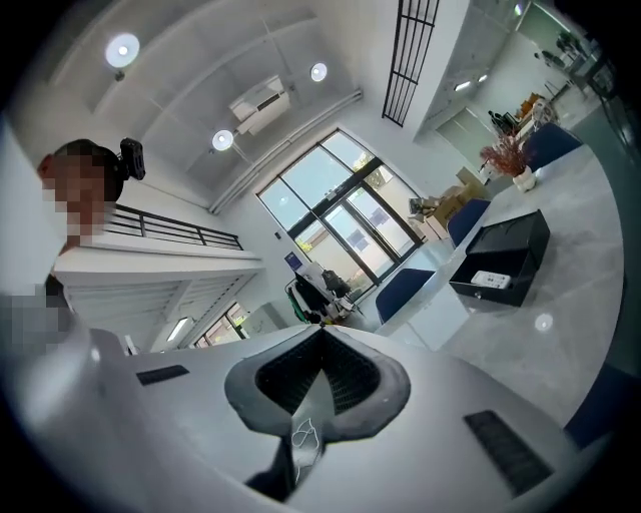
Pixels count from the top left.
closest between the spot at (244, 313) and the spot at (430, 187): spot at (430, 187)
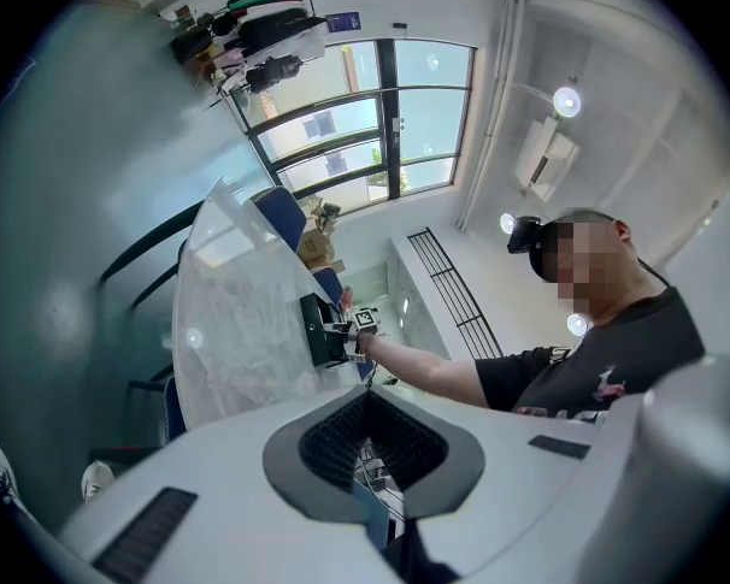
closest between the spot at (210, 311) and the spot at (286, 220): spot at (210, 311)
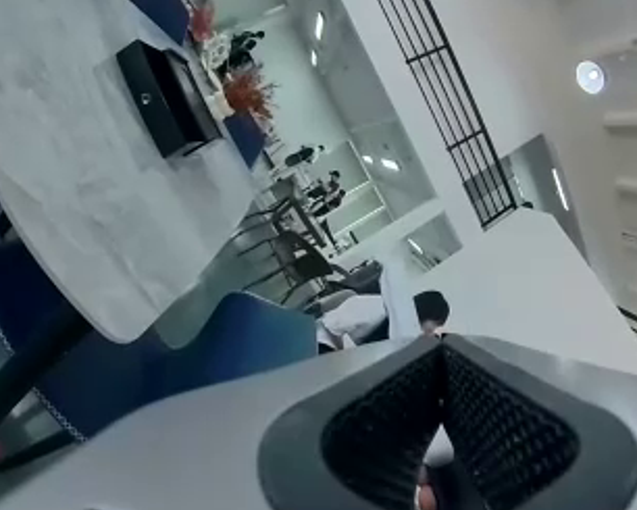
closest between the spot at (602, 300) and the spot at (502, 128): spot at (602, 300)
